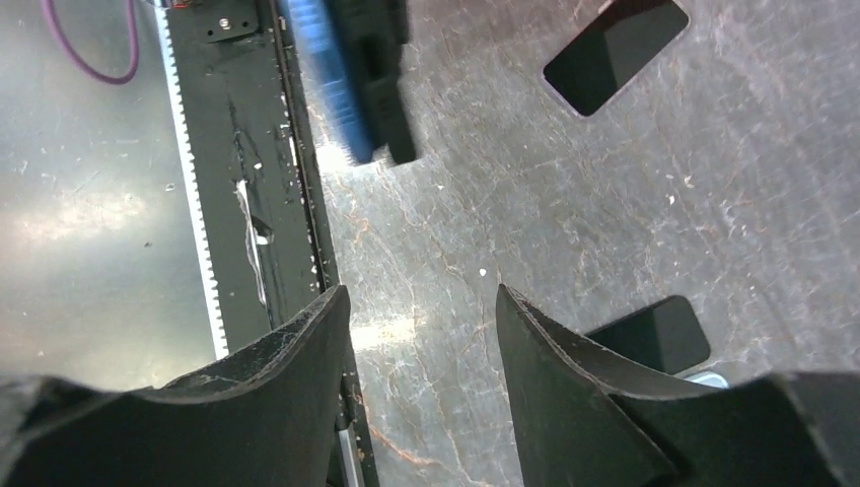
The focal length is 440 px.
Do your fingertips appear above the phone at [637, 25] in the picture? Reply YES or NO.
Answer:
NO.
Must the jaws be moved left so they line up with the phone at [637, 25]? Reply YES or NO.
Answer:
NO
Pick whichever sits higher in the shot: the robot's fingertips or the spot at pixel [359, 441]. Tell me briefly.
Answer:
The robot's fingertips are higher in the shot.
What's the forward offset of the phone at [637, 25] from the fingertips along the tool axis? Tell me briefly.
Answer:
Approx. 36.8 cm.
